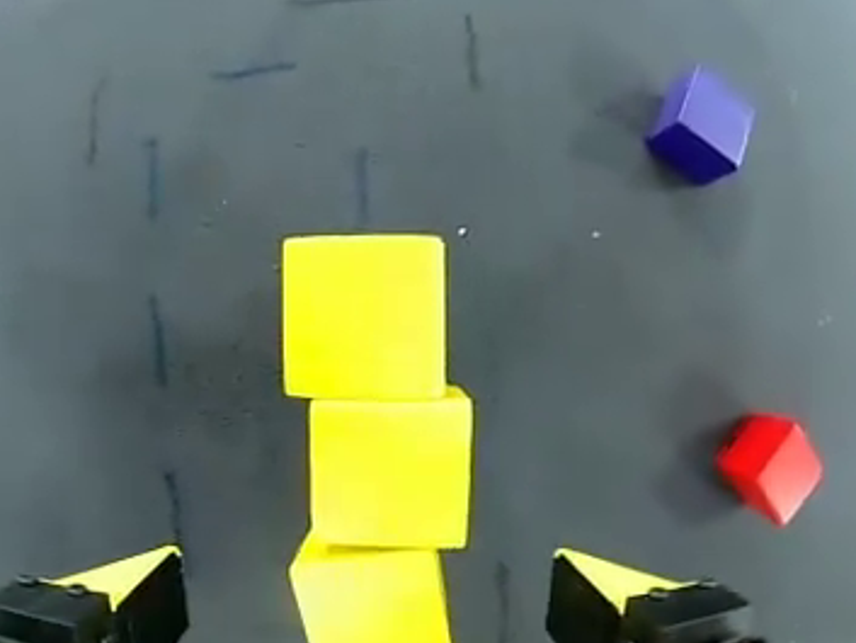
- Splitting the picture with one vertical line so the small purple cube @ (704, 127) and the yellow cube @ (364, 297) land on different sides, which side gets the yellow cube @ (364, 297): right or left?
- Left.
- Which direction, right or left as seen by the camera, moves the yellow cube @ (364, 297) horizontally farther from the red cube @ (767, 462)?
- Left.
- Which of the red cube @ (767, 462) or the yellow cube @ (364, 297) could a straight wire from the camera reach using the shorter length?
- The yellow cube.
- Which of the small purple cube @ (704, 127) or the red cube @ (767, 462) survives longer if the picture is cropped upward from its bottom?
- The small purple cube.
